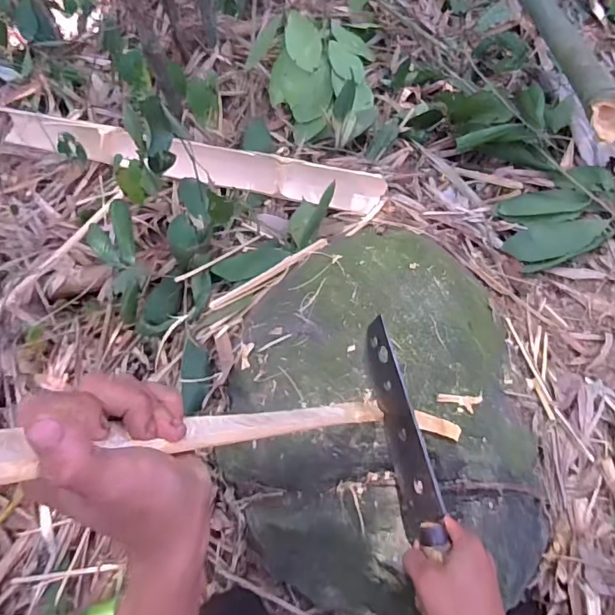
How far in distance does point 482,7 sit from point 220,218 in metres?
1.068

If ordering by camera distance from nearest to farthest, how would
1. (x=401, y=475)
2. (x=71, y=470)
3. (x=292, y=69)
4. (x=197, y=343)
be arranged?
(x=71, y=470) < (x=401, y=475) < (x=197, y=343) < (x=292, y=69)

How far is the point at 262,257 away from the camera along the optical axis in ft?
2.764

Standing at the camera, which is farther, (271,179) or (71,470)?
(271,179)

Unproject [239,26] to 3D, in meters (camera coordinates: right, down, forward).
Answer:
(-0.188, -0.768, 1.205)

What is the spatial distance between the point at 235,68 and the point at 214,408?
34.57 inches

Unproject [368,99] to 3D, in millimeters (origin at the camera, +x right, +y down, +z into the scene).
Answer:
(158, -537, 1129)

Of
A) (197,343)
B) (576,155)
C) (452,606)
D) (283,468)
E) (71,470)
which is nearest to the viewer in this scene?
(71,470)

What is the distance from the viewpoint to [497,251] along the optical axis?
87.0cm

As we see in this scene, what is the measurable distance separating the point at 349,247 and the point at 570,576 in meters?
0.530

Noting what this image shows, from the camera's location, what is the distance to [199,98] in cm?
102.6

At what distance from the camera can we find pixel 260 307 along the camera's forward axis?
79.9 centimetres

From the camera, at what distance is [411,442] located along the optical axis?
0.530 metres

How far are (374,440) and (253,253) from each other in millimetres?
408

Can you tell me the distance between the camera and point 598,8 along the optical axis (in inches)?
46.97

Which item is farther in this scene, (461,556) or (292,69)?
(292,69)

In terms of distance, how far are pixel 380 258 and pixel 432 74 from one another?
26.75 inches

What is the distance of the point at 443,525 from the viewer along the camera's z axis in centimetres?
50.8

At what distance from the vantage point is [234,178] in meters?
0.994

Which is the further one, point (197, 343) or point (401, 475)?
point (197, 343)

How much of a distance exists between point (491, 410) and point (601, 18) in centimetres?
130.9

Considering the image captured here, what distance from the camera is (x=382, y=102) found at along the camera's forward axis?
1.141 m

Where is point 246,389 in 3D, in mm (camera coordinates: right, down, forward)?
(-78, 103, 684)
